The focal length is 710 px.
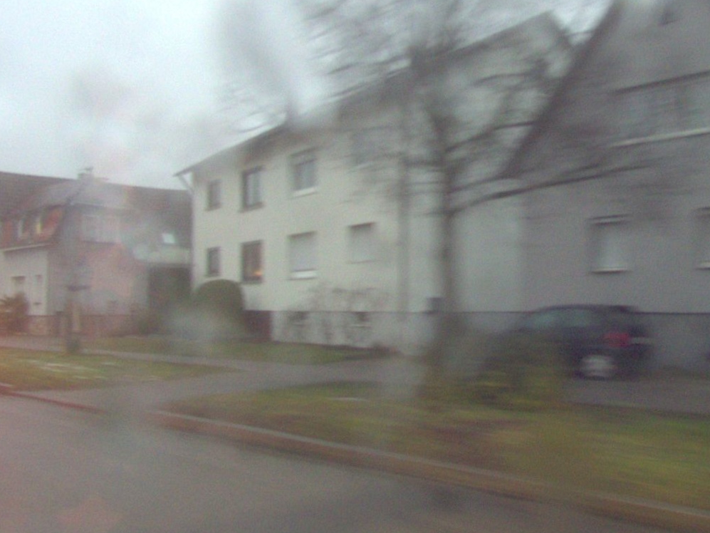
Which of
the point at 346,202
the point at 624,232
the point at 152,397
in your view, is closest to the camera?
the point at 152,397

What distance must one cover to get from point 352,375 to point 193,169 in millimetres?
18956

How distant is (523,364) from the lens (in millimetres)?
8729

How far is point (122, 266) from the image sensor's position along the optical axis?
40.2 meters

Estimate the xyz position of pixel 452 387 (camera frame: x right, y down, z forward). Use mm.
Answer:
(1295, 1563, 9253)

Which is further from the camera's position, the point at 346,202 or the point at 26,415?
the point at 346,202

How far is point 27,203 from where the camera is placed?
4488 cm

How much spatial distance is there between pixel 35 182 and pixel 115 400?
3888cm

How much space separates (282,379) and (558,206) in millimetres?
7347

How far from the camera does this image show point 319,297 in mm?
23351

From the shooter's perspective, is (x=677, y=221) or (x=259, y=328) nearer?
(x=677, y=221)

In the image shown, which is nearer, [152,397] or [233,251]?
[152,397]

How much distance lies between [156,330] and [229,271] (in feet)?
13.0

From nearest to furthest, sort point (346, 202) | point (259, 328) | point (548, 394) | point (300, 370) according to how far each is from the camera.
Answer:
point (548, 394) < point (300, 370) < point (346, 202) < point (259, 328)

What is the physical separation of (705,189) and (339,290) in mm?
11590

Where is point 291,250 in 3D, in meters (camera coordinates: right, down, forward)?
(-2.16, -0.52, 25.34)

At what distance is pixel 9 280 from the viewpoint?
41610 millimetres

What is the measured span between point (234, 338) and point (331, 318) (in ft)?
14.9

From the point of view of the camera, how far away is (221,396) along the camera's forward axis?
36.4 feet

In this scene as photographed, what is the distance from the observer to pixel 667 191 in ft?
46.8

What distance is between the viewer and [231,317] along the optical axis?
26049mm

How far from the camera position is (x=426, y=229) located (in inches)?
774

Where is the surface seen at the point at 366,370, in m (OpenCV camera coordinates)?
(0.28, 2.27, 15.89)
